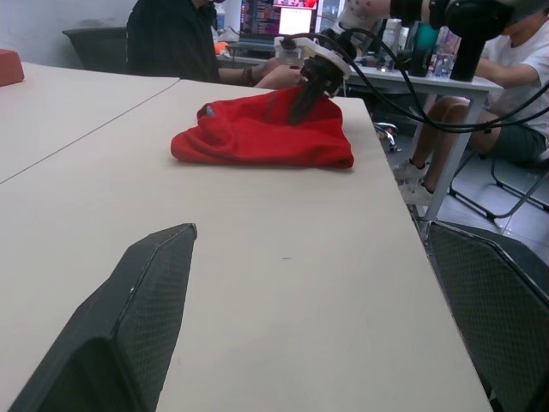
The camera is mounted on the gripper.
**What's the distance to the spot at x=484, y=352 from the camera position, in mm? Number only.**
74

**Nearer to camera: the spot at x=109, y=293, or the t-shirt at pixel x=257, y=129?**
spot at x=109, y=293

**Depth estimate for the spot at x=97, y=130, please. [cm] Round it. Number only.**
44

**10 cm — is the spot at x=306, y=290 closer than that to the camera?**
nope

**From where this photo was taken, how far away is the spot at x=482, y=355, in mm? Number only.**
75

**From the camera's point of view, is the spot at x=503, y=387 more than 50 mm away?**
yep

